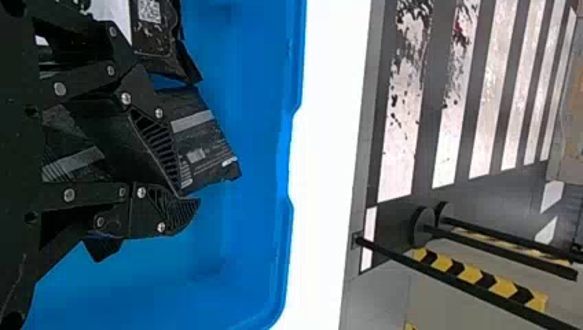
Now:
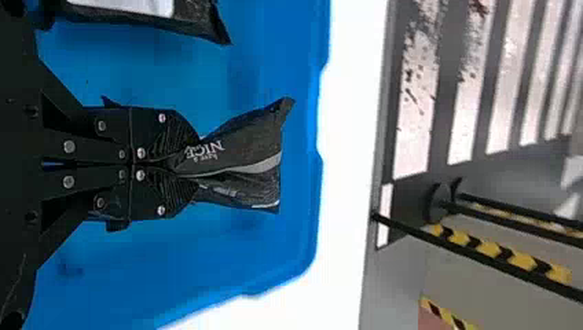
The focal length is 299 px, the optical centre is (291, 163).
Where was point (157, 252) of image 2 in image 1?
[109, 304]
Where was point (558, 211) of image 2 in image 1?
[538, 235]
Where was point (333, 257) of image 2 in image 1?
[307, 298]
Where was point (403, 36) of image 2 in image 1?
[390, 63]
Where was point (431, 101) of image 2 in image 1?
[415, 126]
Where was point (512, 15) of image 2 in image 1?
[491, 48]
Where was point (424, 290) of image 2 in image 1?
[407, 316]
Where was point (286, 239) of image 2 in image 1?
[253, 288]
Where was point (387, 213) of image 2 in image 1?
[370, 237]
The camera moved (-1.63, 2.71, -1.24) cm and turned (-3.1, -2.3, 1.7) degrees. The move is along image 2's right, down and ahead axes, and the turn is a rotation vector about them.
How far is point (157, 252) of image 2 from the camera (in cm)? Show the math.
Same point in image 1: (109, 304)
Lens distortion: small
Without the rotation = (109, 304) rotated by (3.1, 2.3, -1.7) degrees = (133, 287)
Disparity in y = 287 − 252 = 35 px
Pixels from centre = 287 − 163 = 124 px
Depth = (focal length × move down − pixels from centre × move ahead) ÷ disparity = (299 × 2.71 − 124 × (-1.24)) ÷ 35 = (810.29 − (-153.76)) ÷ 35 = 964.05 ÷ 35 = 27.5 cm
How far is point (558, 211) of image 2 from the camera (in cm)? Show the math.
Same point in image 1: (538, 235)
Lens distortion: small
Without the rotation = (538, 235) rotated by (3.1, 2.3, -1.7) degrees = (558, 213)
Disparity in y = 213 − 211 = 2 px, too small to triangulate
Depth by eye ≈ 517.3 cm
